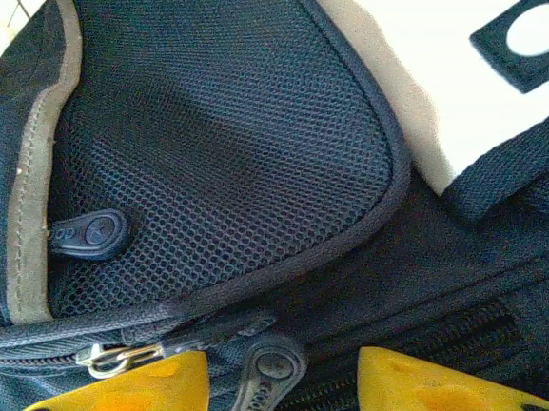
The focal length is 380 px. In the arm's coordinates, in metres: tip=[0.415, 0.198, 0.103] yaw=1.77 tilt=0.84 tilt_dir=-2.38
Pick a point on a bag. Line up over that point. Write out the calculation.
Bag: at (225, 131)
Going straight down, the gripper lands at: (281, 369)
Gap right in the picture ≈ -0.019 m
Gap up in the picture ≈ 0.070 m
Picture right, in the arm's axes = (cos(yaw), sin(yaw)) = (cos(1.77), sin(1.77)) = (-0.198, 0.980)
Picture up, in the arm's axes = (-sin(yaw), cos(yaw)) = (-0.980, -0.198)
Move = gap right × picture right + gap up × picture up = -0.019 × (-0.198, 0.980) + 0.070 × (-0.980, -0.198) = (-0.065, -0.032) m
New position = tip + move = (0.415, 0.198) + (-0.065, -0.032) = (0.350, 0.166) m
Length of the move = √((-0.065)² + (-0.032)²) = 0.072 m
Lined up to begin with (within 0.02 m)? 0.072 ≥ 0.02, so no
